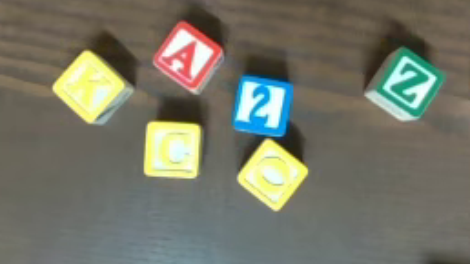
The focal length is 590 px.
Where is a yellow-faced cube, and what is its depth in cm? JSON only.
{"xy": [274, 172], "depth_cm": 32.7}
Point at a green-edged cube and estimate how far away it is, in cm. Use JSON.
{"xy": [407, 81], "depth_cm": 32.7}
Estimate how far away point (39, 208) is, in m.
0.358
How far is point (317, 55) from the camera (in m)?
0.358
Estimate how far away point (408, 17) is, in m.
0.358
